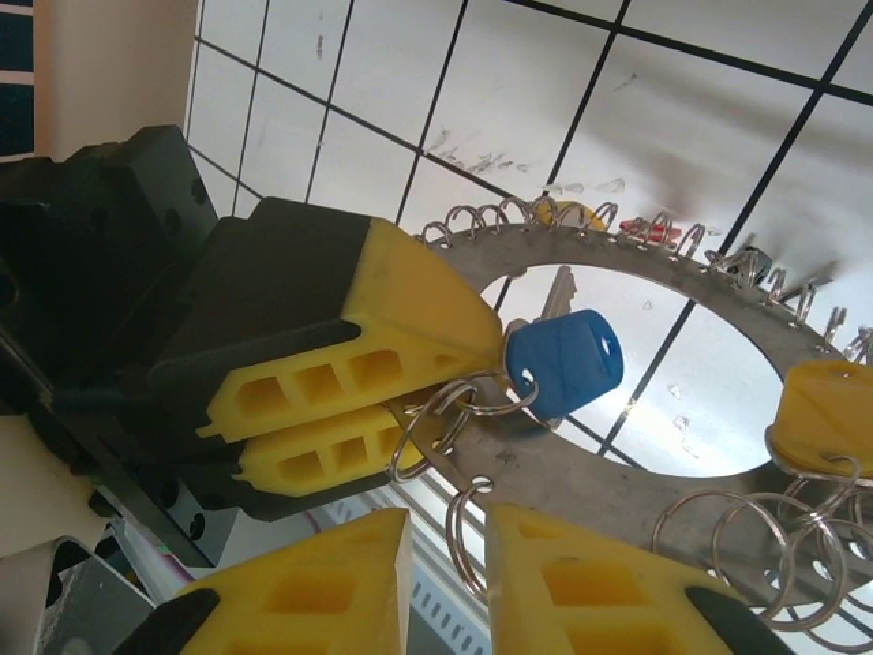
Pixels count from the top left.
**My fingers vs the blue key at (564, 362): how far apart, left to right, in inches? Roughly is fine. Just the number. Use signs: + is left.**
-1

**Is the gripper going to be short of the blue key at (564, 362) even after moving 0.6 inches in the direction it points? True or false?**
true

